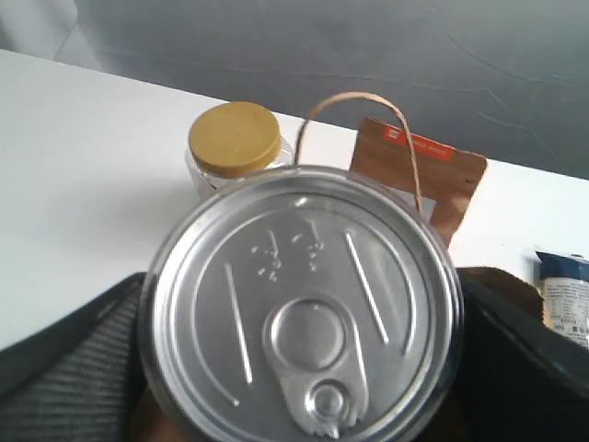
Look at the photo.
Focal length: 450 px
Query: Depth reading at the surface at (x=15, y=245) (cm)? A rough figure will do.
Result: 58 cm.
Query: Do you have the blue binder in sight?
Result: No.
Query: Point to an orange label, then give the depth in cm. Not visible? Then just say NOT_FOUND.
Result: (x=432, y=147), 43 cm
